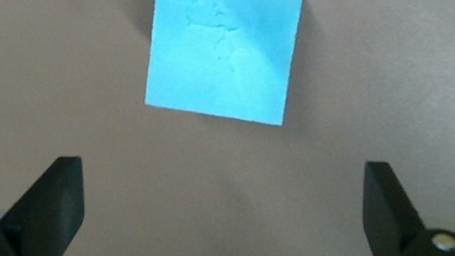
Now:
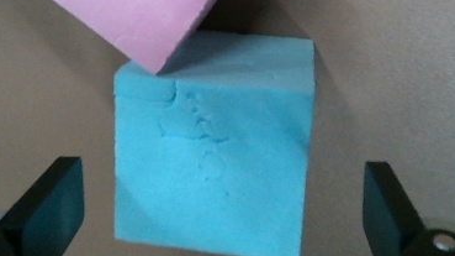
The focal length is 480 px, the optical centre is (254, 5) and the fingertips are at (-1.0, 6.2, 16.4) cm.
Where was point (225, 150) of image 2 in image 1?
[235, 37]
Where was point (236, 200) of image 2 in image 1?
[239, 75]
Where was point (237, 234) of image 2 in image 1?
[238, 101]
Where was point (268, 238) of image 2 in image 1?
[260, 104]
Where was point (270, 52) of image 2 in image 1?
out of view
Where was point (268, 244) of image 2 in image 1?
[260, 109]
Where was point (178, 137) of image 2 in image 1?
[200, 25]
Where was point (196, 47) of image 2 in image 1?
out of view
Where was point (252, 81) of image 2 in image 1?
out of view
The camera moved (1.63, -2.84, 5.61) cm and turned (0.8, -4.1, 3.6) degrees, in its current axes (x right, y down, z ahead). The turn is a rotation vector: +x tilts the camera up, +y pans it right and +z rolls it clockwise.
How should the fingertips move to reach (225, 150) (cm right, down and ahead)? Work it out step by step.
In image 1: (235, 37)
Lens distortion: small
With the camera's turn undone = (235, 37) rotated by (-0.8, 4.1, -3.6) degrees = (272, 44)
Disparity in y = 44 - 150 = -106 px
Pixels from centre = 44 - 5 = 39 px
Depth = (focal length * move down - pixels from centre * move ahead) / disparity = (480 * (-2.84) - 39 * 5.61) / (-106) = (-1363.2 - 218.79) / (-106) = -1581.99 / (-106) = 14.9 cm
Right of the camera = (x - centre x) * depth / focal length = (225 - 254) * 14.9 / 480 = -0.9 cm
Down from the camera = (y - centre y) * depth / focal length = (150 - 5) * 14.9 / 480 = 4.5 cm
Offset = (right, down, depth) - fingertips = (-0.9, 4.5, 14.9) - (-1.0, 6.2, 16.4) = (0.1, -1.7, -1.5) cm
Is that point where the fingertips would close? no
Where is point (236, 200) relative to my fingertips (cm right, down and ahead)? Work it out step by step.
In image 1: (239, 75)
Lens distortion: small
With the camera's turn undone = (239, 75) rotated by (-0.8, 4.1, -3.6) degrees = (278, 82)
Disparity in y = 82 - 200 = -118 px
Pixels from centre = 82 - 5 = 77 px
Depth = (focal length * move down - pixels from centre * move ahead) / disparity = (480 * (-2.84) - 77 * 5.61) / (-118) = (-1363.2 - 431.97) / (-118) = -1795.17 / (-118) = 15.2 cm
Right of the camera = (x - centre x) * depth / focal length = (236 - 254) * 15.2 / 480 = -0.6 cm
Down from the camera = (y - centre y) * depth / focal length = (200 - 5) * 15.2 / 480 = 6.2 cm
Offset = (right, down, depth) - fingertips = (-0.6, 6.2, 15.2) - (-1.0, 6.2, 16.4) = (0.4, 0.0, -1.2) cm
Is that point where the fingertips would close? yes
